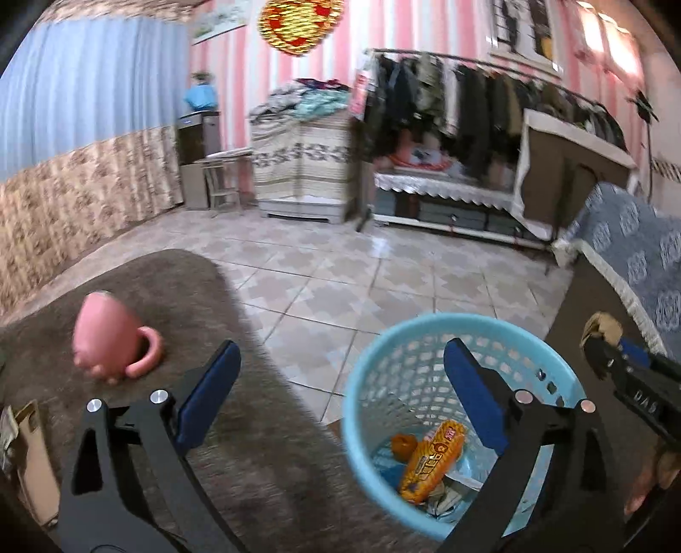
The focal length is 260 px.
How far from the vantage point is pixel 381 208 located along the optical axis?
6.154 ft

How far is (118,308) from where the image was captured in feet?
0.573

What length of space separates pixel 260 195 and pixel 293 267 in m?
0.916

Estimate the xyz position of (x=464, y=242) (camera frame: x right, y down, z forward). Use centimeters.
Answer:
(87.9, -20.0, 172.7)

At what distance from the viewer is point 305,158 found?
1.730m

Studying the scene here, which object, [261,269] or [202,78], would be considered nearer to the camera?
[261,269]

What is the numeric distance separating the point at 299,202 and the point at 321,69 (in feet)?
3.998

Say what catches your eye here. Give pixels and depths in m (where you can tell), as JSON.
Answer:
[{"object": "pink mug", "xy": [109, 340]}, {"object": "orange snack wrapper", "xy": [432, 466]}, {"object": "light blue plastic basket", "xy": [362, 383], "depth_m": 0.205}]

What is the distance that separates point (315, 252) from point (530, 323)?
1.211 m

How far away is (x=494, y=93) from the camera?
115.7 cm

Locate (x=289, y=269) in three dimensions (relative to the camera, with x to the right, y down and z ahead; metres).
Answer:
(-0.267, -0.006, 1.354)

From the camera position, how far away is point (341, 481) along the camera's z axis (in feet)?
0.430

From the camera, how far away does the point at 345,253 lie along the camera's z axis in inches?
60.01

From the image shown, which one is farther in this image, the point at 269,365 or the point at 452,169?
the point at 452,169

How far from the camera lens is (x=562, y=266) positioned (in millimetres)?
589

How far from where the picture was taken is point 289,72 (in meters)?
1.819

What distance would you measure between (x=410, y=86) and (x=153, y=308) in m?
1.736

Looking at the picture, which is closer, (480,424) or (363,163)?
(480,424)
